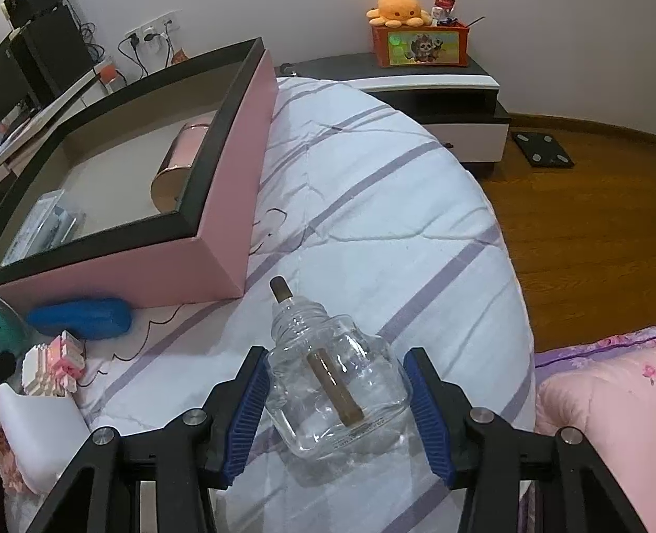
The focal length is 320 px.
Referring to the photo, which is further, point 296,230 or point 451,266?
point 296,230

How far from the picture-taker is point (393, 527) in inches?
3.24

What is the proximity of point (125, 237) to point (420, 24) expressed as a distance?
1.103 metres

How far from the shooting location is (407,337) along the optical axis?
0.123 meters

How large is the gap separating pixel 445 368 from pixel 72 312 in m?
0.194

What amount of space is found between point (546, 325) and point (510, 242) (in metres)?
0.309

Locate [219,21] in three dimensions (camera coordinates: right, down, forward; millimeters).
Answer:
(-422, -941, 923)

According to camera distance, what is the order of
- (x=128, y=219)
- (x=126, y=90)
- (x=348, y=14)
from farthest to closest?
1. (x=348, y=14)
2. (x=126, y=90)
3. (x=128, y=219)

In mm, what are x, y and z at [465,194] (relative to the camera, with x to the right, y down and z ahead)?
(76, -40, 164)

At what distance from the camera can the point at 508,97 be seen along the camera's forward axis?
46.92 inches

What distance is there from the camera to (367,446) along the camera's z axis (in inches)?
4.01

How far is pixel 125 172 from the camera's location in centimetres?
24.0

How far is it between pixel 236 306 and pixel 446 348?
0.094m

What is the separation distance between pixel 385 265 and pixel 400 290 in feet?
0.048

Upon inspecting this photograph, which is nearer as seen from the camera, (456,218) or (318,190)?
(456,218)

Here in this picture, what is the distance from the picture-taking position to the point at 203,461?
0.062 meters

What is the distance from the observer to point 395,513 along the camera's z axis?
0.085 metres

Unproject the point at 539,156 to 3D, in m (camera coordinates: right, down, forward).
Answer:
(0.925, -0.493, 1.140)

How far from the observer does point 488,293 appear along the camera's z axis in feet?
0.421

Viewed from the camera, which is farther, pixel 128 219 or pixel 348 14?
pixel 348 14

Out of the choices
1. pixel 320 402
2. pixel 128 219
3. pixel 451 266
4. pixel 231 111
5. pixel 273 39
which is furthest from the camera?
pixel 273 39

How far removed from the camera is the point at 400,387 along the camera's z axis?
105 millimetres

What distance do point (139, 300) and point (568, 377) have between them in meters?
0.376
